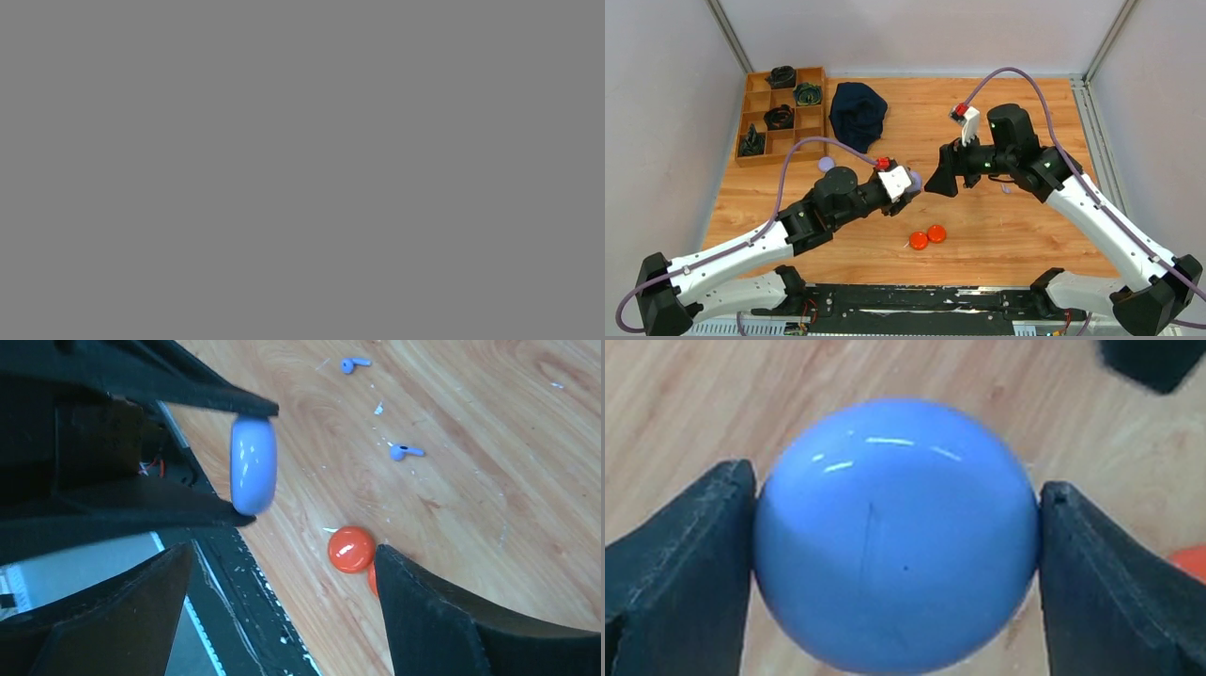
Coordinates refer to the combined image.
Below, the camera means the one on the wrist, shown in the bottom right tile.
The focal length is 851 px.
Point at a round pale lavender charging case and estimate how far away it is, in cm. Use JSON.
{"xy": [896, 529], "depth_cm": 13.2}
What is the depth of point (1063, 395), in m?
0.413
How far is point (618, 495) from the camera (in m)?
0.461
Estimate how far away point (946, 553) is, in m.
0.133
